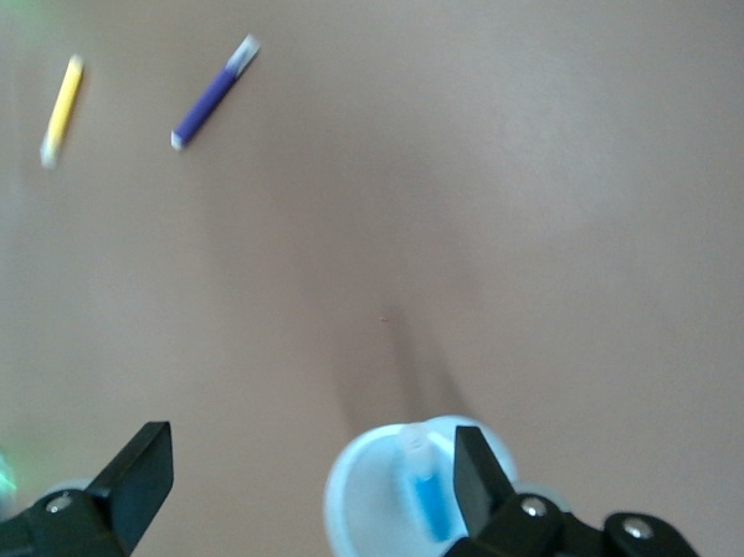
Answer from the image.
Query: in gripper frame, up/down to the thin blue marker at (240,60) (inches)?
Result: up: 8.8 inches
Query: On which side, left or right, of the fingers is the thin blue marker at (240,60)?
Result: left
Query: Give the depth of the thin blue marker at (240,60) relative to the camera. (Unit: inches)
Result: 18.8 inches
